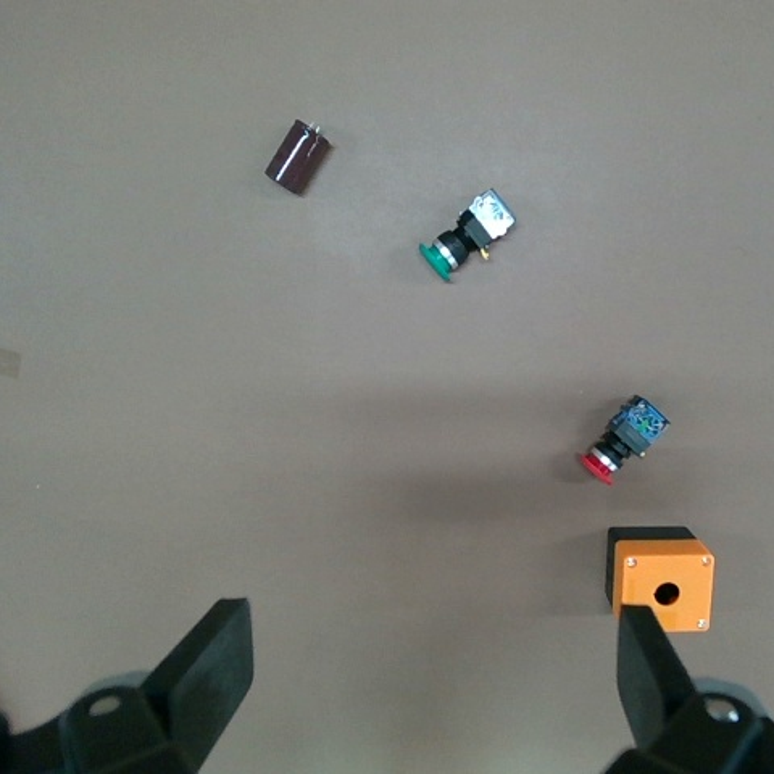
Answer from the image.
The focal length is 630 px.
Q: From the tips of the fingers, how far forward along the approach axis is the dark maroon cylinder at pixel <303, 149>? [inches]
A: 14.2 in
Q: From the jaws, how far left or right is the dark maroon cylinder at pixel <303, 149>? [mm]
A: left by 127 mm
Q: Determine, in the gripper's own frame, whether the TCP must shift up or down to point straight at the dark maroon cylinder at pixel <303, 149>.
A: up
